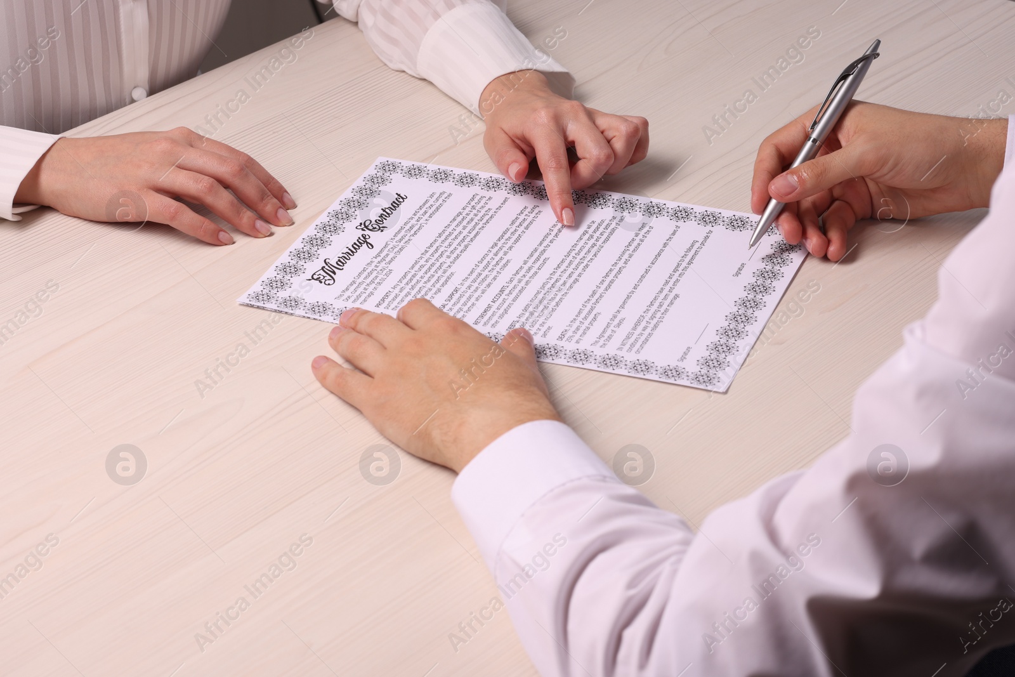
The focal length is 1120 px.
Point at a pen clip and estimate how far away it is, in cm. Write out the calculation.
Location: (838, 83)
Edges: (807, 130), (872, 52)
Span in the image = √((872 - 807)² + (130 - 52)²) = 102 px
Real span ≈ 5.7 cm
Depth = focal length · real span / span in the image = 1120 · 5.7 / 102 = 62.6 cm
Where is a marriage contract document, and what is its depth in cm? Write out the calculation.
Location: (543, 268)
Edges: (299, 240), (779, 296)
Span in the image = √((779 - 299)² + (296 - 240)²) = 483 px
Real span ≈ 26.7 cm
Depth = focal length · real span / span in the image = 1120 · 26.7 / 483 = 61.9 cm
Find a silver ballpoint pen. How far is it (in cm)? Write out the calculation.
Location: (823, 127)
Edges: (748, 247), (876, 40)
Span in the image = √((876 - 748)² + (247 - 40)²) = 243 px
Real span ≈ 13.7 cm
Depth = focal length · real span / span in the image = 1120 · 13.7 / 243 = 63.1 cm
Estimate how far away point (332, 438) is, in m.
0.551
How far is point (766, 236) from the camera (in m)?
0.631
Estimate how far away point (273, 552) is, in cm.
50.7
